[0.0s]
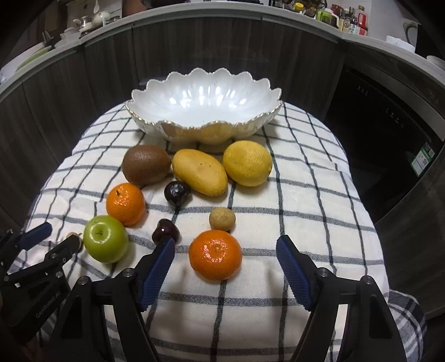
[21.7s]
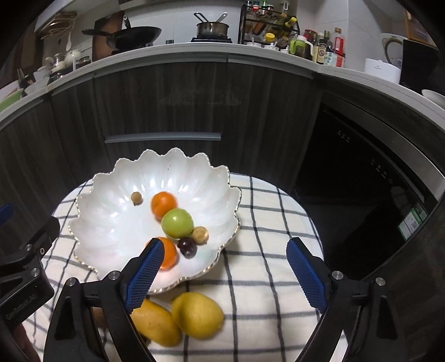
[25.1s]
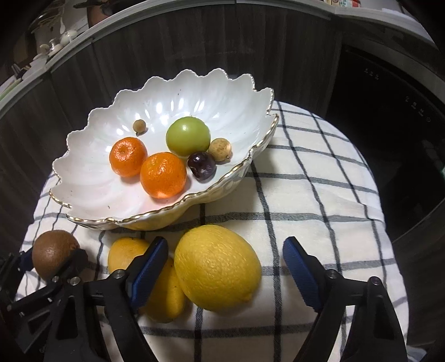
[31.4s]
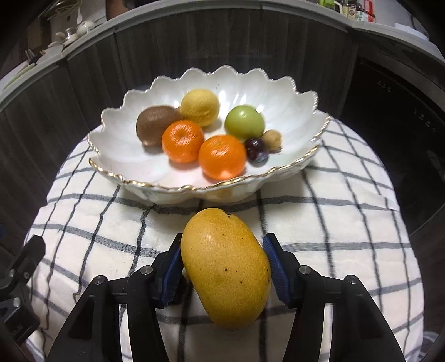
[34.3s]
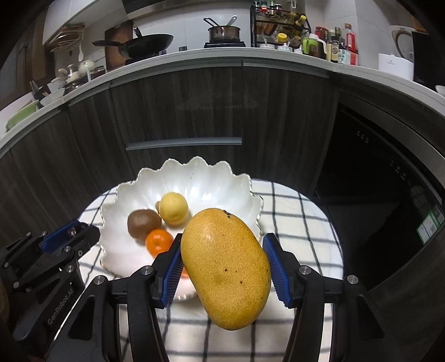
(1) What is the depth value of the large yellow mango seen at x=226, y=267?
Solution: Approx. 3.3 in.
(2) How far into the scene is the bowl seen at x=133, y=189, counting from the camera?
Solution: Approx. 12.8 in.
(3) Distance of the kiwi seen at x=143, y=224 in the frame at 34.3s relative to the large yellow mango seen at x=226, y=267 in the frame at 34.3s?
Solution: Approx. 8.6 in.
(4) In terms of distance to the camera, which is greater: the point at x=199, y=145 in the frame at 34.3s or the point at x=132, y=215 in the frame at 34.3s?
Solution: The point at x=199, y=145 in the frame at 34.3s.
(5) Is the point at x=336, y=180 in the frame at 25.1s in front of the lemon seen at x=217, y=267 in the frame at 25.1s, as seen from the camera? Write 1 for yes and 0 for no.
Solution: 0
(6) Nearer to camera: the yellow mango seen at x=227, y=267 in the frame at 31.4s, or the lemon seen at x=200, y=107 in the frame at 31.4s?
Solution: The yellow mango.
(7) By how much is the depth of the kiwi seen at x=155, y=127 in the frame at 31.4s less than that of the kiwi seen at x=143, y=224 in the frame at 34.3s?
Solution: 3.0 in.
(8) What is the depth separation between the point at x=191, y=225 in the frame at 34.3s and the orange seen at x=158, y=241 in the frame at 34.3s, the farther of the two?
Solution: Approx. 5.3 in.
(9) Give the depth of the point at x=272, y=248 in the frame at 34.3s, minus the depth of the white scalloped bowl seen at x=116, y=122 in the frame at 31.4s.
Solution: -3.8 in.
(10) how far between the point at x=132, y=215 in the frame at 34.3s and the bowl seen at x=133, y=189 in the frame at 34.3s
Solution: Approx. 3.3 in.
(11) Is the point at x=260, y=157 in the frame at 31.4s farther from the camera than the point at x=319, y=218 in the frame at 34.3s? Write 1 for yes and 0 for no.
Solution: 0
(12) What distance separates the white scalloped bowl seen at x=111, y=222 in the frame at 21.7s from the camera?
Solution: Approx. 10.4 in.
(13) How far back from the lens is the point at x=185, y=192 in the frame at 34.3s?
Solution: Approx. 14.5 in.
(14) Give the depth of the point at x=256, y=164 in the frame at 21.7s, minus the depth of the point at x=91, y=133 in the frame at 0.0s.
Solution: 21.0 in.
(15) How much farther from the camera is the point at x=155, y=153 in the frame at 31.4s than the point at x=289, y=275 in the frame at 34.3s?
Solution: 5.3 in.
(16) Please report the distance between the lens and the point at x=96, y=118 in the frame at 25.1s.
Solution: Approx. 8.2 in.
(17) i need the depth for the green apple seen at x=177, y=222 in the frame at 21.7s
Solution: Approx. 9.2 in.
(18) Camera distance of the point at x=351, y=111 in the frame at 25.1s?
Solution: Approx. 17.2 in.
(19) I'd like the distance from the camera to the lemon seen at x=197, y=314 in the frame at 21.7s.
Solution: Approx. 5.7 in.
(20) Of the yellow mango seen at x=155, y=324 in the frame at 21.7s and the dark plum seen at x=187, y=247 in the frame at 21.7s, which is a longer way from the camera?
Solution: The dark plum.
